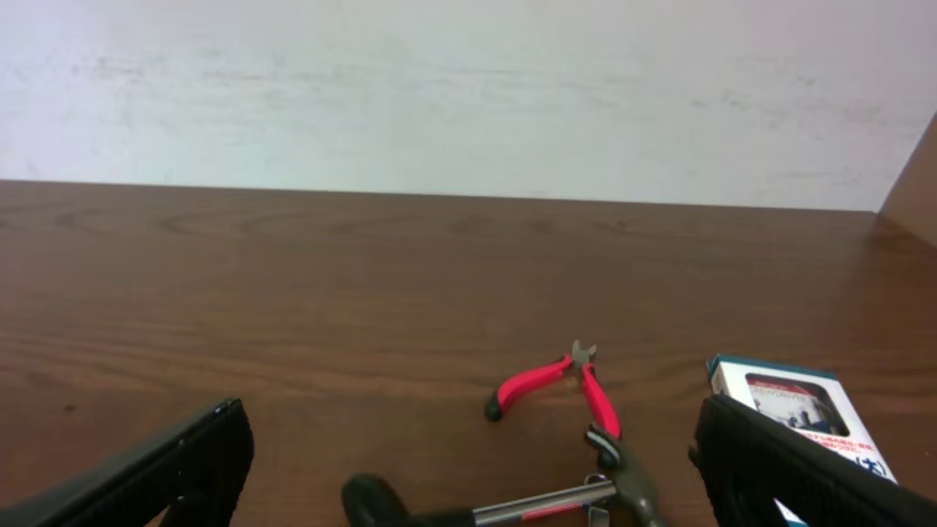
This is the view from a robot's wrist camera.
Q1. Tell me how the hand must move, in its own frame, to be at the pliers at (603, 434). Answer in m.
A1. Move the gripper 0.081 m right, 0.136 m down and 0.139 m forward.

